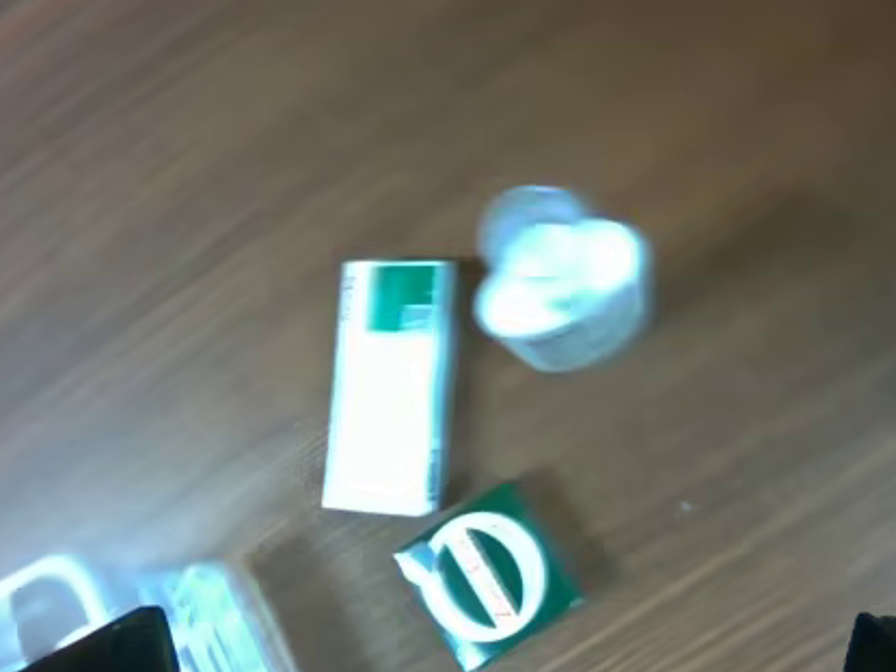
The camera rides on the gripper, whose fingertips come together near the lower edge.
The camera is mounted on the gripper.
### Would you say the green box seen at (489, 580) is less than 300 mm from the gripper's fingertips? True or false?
true

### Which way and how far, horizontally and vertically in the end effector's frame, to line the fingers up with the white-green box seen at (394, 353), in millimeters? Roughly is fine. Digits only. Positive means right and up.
(-65, -51)

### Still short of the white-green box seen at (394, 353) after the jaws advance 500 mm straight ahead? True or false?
false

